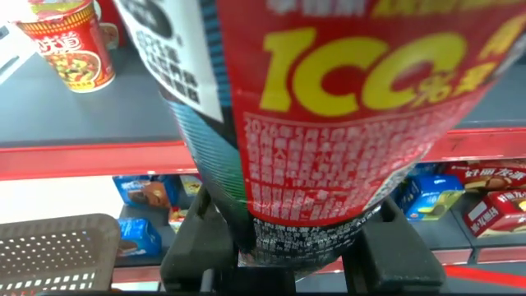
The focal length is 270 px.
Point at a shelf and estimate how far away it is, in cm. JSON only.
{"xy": [123, 115], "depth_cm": 30.0}
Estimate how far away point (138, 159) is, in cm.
29.0
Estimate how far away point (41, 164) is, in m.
0.281
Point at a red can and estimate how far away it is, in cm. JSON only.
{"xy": [329, 107], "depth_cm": 3.5}
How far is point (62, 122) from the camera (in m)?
0.292
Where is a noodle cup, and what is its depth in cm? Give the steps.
Location: (71, 45)
Opposite edges: (47, 61), (96, 17)
Size in the image = √((96 - 47)² + (61 - 17)²) = 66 px
True size ≈ 7.4 cm
Depth = focal length × true size / size in the image = 270 × 7.4 / 66 = 30.3 cm
